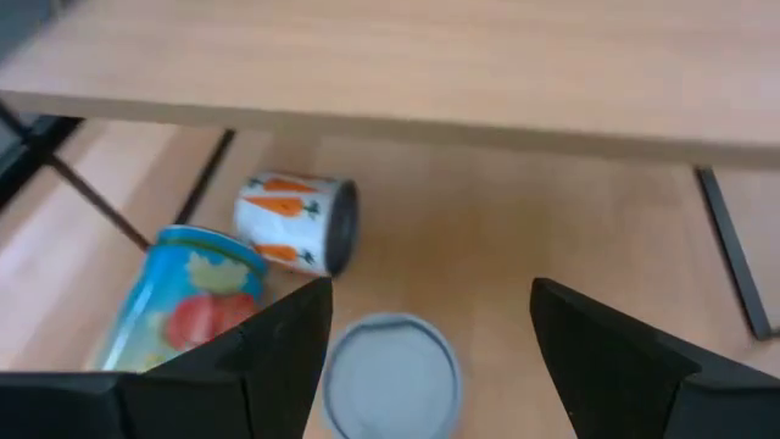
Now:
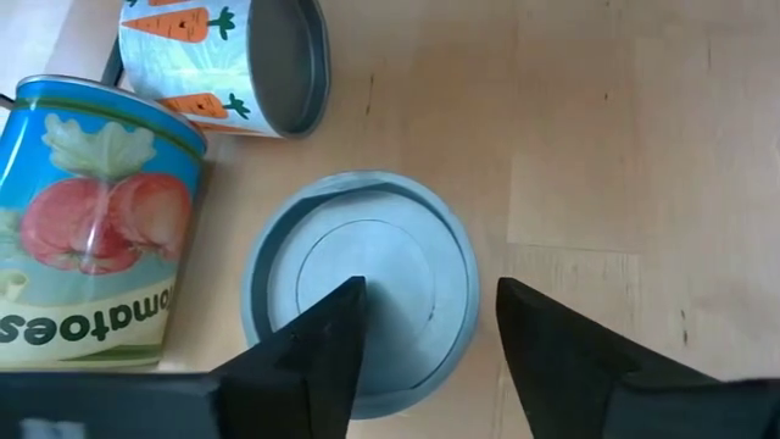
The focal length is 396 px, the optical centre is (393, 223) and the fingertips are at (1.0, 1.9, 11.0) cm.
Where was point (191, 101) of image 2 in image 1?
[275, 249]
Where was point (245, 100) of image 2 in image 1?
[314, 254]
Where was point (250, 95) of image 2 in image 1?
[319, 253]
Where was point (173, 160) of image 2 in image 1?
[253, 284]
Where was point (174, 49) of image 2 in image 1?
[275, 219]
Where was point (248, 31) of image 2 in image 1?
[327, 218]
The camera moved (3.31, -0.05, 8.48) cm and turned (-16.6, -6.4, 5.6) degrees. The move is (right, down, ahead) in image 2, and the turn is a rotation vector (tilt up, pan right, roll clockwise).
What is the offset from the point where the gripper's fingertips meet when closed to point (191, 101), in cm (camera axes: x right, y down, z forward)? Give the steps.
Match in image 1: (275, 249)
Lens distortion: small
With the camera's turn undone = (275, 249) rotated by (16.6, 6.4, -5.6) degrees = (318, 143)
Parallax in x = 318 - 191 = 127 px
Pixels from centre = 318 - 393 = -75 px
Depth = (focal length * move right - pixels from centre * move ahead) / parallax = (396 * 3.31 - (-75) * 8.48) / 127 = (1310.76 - (-636)) / 127 = 1946.76 / 127 = 15.3 cm
Right of the camera = (x - centre x) * depth / focal length = (191 - 393) * 15.3 / 396 = -7.8 cm
Down from the camera = (y - centre y) * depth / focal length = (101 - 223) * 15.3 / 396 = -4.7 cm
Offset = (right, down, depth) - fingertips = (-7.8, -4.7, 15.3) - (1.0, 1.9, 11.0) = (-8.8, -6.6, 4.3) cm
If I closed now, would that point be between the fingertips? no
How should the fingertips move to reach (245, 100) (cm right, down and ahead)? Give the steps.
Match in image 1: (314, 254)
Lens distortion: small
With the camera's turn undone = (314, 254) rotated by (16.6, 6.4, -5.6) degrees = (356, 144)
Parallax in x = 356 - 245 = 111 px
Pixels from centre = 356 - 393 = -37 px
Depth = (focal length * move right - pixels from centre * move ahead) / parallax = (396 * 3.31 - (-37) * 8.48) / 111 = (1310.76 - (-313.76)) / 111 = 1624.52 / 111 = 14.6 cm
Right of the camera = (x - centre x) * depth / focal length = (245 - 393) * 14.6 / 396 = -5.5 cm
Down from the camera = (y - centre y) * depth / focal length = (100 - 223) * 14.6 / 396 = -4.5 cm
Offset = (right, down, depth) - fingertips = (-5.5, -4.5, 14.6) - (1.0, 1.9, 11.0) = (-6.5, -6.4, 3.6) cm
If I closed now, would that point be between the fingertips? no
